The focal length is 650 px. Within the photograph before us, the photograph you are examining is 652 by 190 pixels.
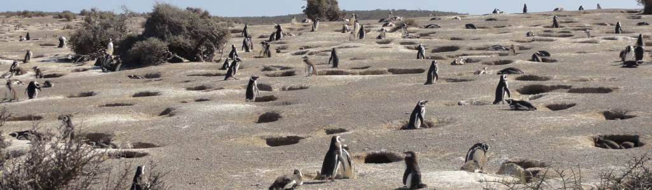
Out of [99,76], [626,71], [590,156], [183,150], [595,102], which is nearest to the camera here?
[590,156]

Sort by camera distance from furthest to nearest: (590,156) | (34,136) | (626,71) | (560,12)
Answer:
(560,12), (626,71), (590,156), (34,136)

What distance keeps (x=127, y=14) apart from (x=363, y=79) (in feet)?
61.4

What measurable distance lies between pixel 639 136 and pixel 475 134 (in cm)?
265

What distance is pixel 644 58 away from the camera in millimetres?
22047

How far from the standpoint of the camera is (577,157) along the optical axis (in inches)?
375

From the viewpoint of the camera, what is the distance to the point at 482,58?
914 inches

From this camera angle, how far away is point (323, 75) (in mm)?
20766

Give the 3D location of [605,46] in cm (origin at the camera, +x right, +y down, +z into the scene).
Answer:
(1088, -191, 2523)

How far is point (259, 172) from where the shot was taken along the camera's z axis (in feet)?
31.7

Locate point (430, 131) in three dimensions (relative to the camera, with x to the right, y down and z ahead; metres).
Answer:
(1.91, 0.68, 11.89)

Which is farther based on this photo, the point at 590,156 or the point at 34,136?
the point at 590,156

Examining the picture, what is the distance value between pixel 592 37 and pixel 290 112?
18760 millimetres

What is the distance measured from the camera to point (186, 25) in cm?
2906

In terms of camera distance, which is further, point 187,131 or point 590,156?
point 187,131

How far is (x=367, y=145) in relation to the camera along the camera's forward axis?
11.2m

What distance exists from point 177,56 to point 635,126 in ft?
65.3

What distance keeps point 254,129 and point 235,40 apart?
74.2ft

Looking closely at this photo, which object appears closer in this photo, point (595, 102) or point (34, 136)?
point (34, 136)

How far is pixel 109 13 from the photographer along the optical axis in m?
42.4

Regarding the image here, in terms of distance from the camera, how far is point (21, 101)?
18.5 meters

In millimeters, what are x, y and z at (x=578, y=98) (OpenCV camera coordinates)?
(5578, 70, 14336)

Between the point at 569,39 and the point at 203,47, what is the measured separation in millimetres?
15682
